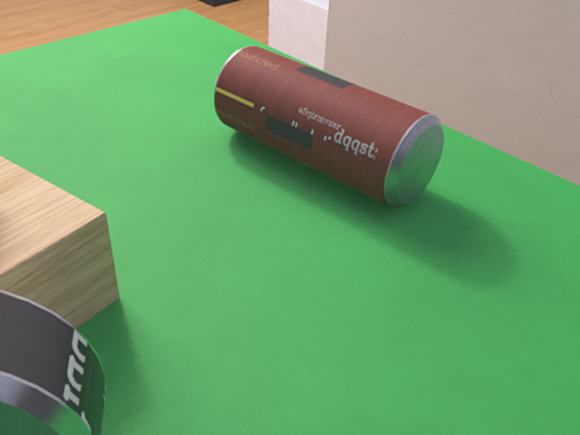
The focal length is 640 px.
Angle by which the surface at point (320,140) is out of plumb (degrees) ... 12
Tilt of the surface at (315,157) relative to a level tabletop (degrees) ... 77
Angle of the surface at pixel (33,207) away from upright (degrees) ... 90
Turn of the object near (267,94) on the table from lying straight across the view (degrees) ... 41
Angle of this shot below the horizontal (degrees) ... 37
